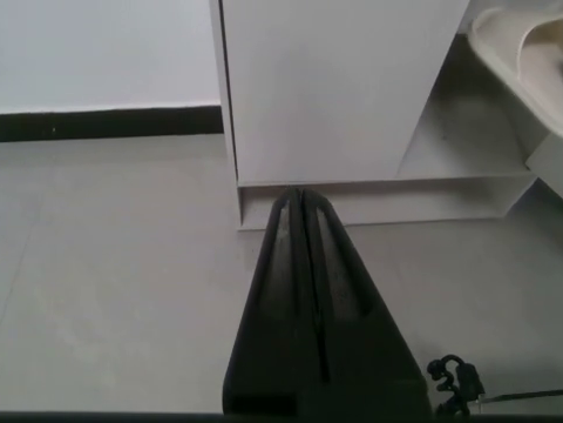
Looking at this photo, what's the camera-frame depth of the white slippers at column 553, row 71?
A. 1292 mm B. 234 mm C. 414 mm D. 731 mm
C

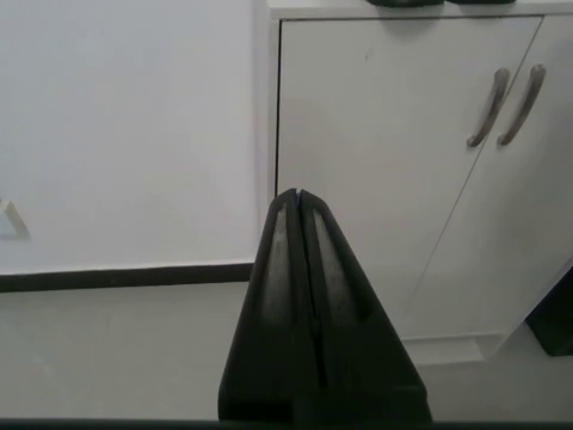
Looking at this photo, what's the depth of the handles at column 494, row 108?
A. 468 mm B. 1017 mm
A

